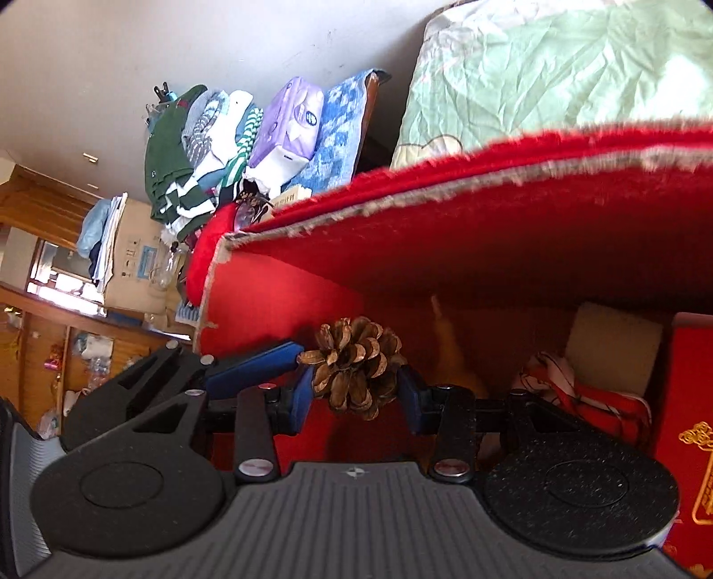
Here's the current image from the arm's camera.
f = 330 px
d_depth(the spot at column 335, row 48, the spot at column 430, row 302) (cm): 25
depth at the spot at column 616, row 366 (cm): 11
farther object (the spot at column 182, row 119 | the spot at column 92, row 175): spot at column 92, row 175
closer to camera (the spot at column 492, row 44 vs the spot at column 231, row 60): spot at column 492, row 44
